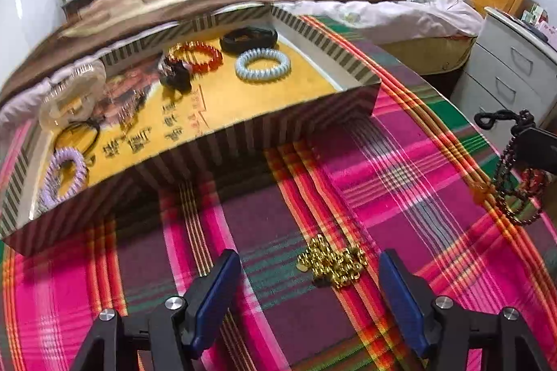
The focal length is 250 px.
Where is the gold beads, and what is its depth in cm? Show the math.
Position in the image: (332, 263)
Endpoints: (299, 254), (362, 272)
Size in pixels = sqrt((362 - 299)**2 + (272 - 254)**2) = 66 px
Actual size ~ 3.4 cm
Distance = focal length * actual size / size in pixels = 250 * 3.4 / 66 = 12.9 cm
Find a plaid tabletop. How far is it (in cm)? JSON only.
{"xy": [395, 163], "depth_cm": 16.8}
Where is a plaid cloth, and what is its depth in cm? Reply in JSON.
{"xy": [334, 187], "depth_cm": 15.3}
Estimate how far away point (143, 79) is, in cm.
20.7
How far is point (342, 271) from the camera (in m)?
0.12
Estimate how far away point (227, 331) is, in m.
0.10
